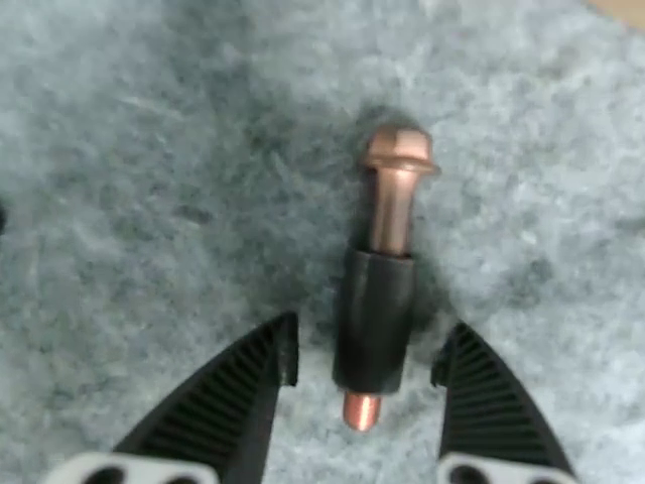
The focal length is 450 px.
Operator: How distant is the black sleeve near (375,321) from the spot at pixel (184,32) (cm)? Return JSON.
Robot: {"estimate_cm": 8.6}
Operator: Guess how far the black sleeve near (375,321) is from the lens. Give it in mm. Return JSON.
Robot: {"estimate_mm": 107}
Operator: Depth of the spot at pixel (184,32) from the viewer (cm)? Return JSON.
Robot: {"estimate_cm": 11.4}
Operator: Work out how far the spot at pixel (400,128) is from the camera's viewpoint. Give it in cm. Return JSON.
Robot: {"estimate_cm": 10.5}
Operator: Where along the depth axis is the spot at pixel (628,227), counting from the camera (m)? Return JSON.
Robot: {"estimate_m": 0.107}
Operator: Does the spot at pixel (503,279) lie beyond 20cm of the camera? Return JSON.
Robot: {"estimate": false}
